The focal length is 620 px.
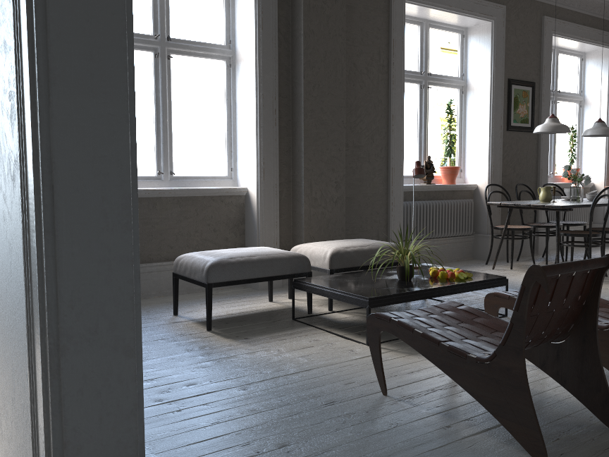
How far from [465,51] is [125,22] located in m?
6.56

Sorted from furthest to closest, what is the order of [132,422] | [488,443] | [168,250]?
[168,250]
[488,443]
[132,422]

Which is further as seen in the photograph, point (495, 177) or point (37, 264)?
point (495, 177)

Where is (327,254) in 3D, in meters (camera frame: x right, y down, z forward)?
(0.17, 0.20, 4.70)

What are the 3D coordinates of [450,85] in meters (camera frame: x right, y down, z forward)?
(1.73, -1.69, 7.31)

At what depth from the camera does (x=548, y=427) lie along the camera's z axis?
250cm

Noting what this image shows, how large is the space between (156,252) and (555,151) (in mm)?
5849

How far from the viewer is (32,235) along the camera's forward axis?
150 cm

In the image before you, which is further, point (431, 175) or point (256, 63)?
point (431, 175)

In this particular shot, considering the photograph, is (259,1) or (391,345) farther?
(259,1)

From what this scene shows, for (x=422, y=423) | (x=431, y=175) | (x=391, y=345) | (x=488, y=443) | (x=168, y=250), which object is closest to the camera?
(x=488, y=443)

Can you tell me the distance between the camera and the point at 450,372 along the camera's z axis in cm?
254

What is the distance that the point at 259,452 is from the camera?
2341 millimetres

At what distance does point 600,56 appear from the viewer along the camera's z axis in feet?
28.0

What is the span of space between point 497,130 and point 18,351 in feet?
20.8

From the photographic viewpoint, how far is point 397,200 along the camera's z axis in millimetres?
6413

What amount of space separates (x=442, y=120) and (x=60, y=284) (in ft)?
37.8

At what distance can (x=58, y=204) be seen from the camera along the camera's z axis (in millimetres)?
1415

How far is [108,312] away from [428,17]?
6.23 meters

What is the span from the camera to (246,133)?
562 cm

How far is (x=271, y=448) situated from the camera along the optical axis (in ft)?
7.79

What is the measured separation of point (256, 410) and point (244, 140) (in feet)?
10.9

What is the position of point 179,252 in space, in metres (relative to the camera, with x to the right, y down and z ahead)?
(-1.06, 0.21, 5.40)
